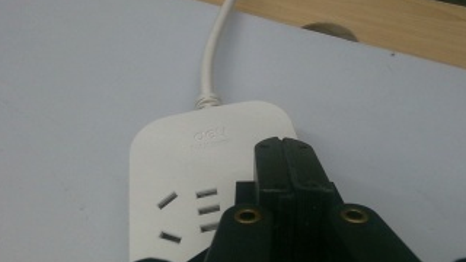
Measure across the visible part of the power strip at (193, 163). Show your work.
Physical span ≈ 6.9 cm
Edges: (130, 244), (242, 102)
Span in pixels = √((242 − 130)² + (244 − 102)²) = 181 px
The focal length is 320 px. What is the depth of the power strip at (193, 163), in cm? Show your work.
Depth = focal length × physical span ÷ span in pixels = 320 × 6.9 ÷ 181 = 12.2 cm
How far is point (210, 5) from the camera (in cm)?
22.3
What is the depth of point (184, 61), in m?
0.19
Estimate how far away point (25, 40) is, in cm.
21.2
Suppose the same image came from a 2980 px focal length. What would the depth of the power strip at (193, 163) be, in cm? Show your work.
Depth = focal length × physical span ÷ span in pixels = 2980 × 6.9 ÷ 181 = 113.6 cm
